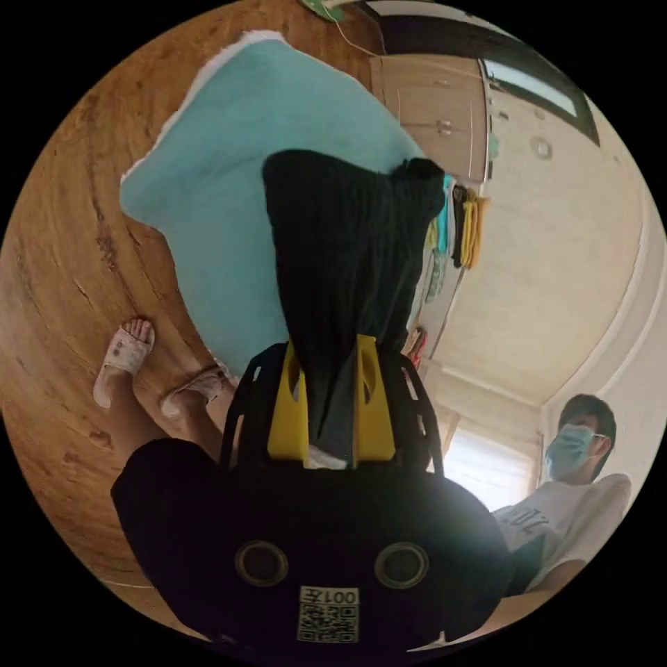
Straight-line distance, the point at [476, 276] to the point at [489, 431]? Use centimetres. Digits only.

178

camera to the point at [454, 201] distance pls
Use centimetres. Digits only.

46

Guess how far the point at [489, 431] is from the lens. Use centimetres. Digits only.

174

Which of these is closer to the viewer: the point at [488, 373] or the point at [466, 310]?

point at [466, 310]

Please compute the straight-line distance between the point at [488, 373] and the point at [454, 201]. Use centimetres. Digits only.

239

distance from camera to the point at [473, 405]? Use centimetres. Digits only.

201

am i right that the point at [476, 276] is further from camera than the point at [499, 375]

No.

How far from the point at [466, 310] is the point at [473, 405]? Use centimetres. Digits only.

121

